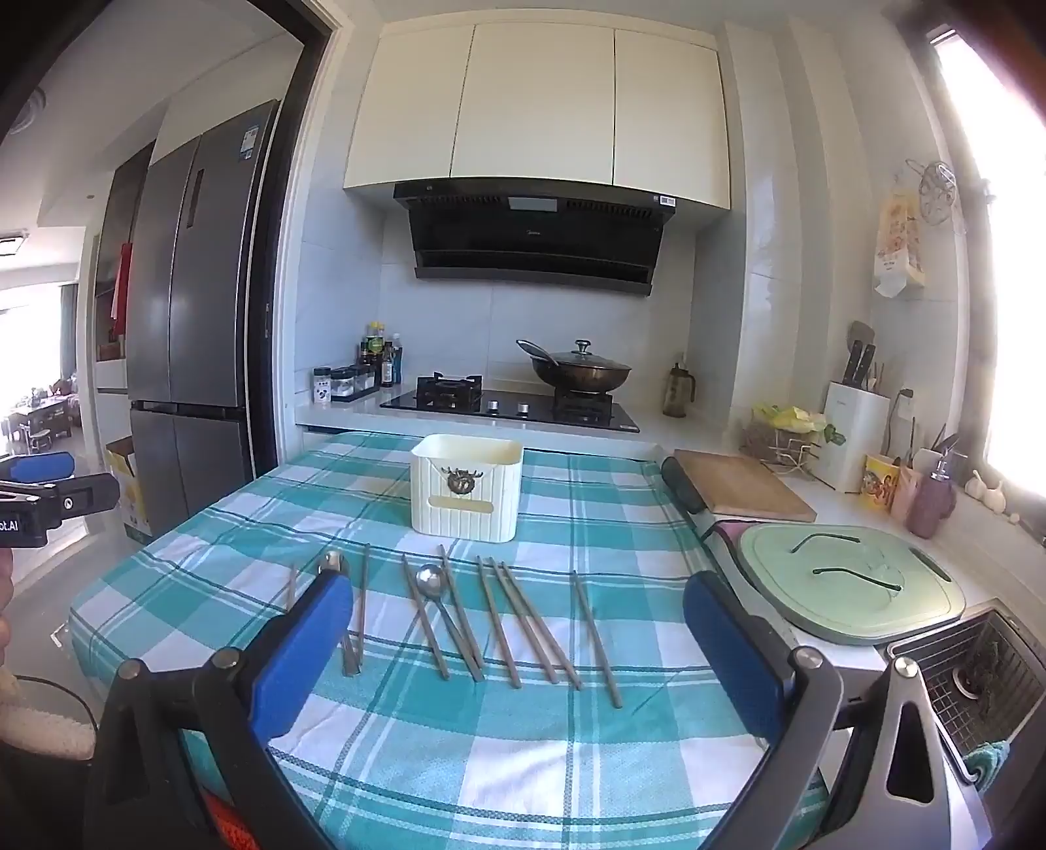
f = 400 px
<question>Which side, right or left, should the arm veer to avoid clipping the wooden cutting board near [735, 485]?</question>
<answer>left</answer>
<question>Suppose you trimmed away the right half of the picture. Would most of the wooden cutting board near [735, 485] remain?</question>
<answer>no</answer>
